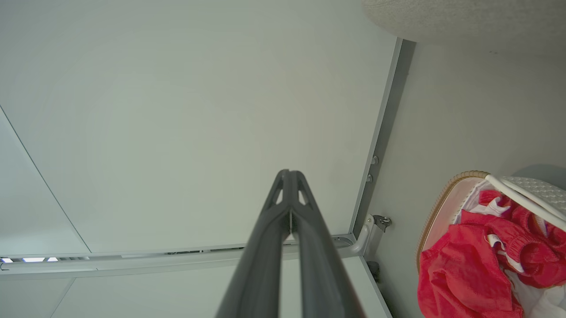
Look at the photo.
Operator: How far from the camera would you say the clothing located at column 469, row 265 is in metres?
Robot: Approximately 0.335 m.
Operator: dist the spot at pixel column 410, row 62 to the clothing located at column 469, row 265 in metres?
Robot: Looks like 0.600 m.
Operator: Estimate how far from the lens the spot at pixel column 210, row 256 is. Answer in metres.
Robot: It's about 0.901 m away.
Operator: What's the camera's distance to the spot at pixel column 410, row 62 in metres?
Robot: Somewhere near 0.683 m.
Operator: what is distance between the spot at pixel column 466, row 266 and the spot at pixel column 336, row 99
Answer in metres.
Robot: Close to 0.523 m.
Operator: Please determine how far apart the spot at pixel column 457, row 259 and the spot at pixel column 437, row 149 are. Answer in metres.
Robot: ~0.332 m
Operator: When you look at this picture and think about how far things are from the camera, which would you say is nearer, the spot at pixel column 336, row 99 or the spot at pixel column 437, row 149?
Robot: That's the spot at pixel column 437, row 149.
